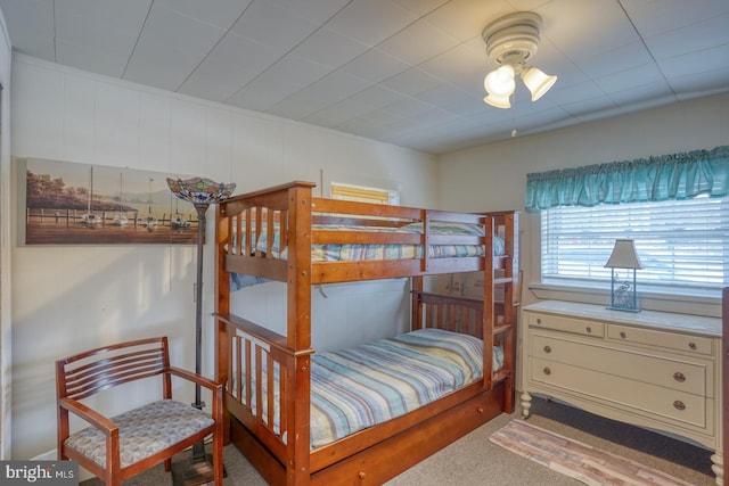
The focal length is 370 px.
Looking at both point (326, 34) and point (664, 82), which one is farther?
point (664, 82)

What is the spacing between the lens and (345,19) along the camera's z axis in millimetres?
1646

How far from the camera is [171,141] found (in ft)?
8.12

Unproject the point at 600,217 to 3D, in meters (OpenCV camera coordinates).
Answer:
(1.96, -0.21, 3.05)

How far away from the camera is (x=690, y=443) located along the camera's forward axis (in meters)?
2.53

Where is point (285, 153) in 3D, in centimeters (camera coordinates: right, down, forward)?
(-65, -74, 302)

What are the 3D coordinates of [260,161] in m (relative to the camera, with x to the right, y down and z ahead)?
(-0.82, -0.64, 2.89)

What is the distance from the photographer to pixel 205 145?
262 centimetres

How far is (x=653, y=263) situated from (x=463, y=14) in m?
2.41

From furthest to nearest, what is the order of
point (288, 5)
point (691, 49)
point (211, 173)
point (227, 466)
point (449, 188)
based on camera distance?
point (449, 188) → point (211, 173) → point (227, 466) → point (691, 49) → point (288, 5)

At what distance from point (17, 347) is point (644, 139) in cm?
428

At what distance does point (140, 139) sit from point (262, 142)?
841mm

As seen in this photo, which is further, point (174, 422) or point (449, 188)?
point (449, 188)

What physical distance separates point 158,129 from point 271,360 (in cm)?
170

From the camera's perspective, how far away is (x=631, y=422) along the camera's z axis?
2.40m

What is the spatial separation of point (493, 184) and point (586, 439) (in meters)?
2.28

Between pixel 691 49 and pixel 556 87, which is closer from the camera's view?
pixel 691 49

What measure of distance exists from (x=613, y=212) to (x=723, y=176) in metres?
0.69

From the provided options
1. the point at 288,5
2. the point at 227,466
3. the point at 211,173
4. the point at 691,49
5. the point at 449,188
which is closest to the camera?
the point at 288,5

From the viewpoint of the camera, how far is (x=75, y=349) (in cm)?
216

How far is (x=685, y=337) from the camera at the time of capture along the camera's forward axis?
7.27 ft

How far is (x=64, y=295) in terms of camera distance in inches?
83.5

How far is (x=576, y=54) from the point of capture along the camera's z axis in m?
1.93
